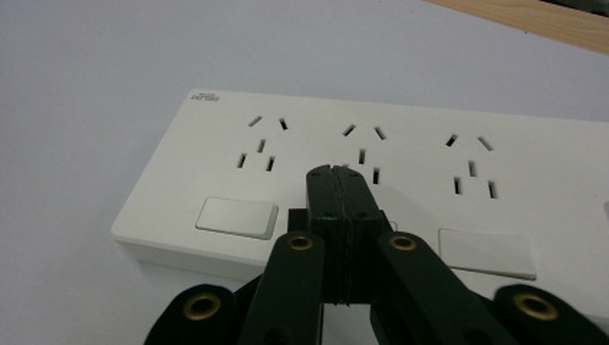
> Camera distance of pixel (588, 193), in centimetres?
Approximately 11.5cm.
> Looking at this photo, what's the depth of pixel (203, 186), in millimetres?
I'd estimate 127mm.
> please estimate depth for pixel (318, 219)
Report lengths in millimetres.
About 77mm from the camera.
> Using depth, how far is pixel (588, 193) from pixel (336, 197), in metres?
approx 0.101m
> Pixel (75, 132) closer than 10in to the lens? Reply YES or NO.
YES
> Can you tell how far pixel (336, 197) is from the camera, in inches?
About 3.4in.
